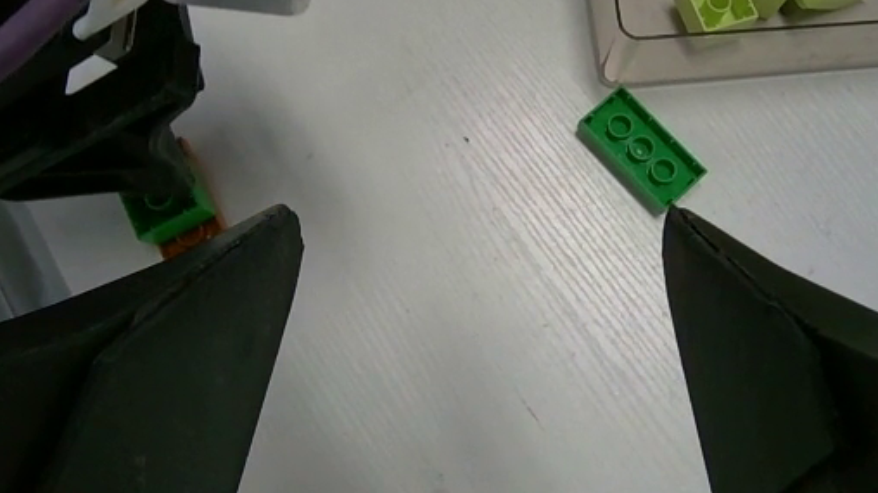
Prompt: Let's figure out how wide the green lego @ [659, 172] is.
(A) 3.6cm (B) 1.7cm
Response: A

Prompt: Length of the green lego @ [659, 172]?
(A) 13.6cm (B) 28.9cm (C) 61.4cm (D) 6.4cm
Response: D

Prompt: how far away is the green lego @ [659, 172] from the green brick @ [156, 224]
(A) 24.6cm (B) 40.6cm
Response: A

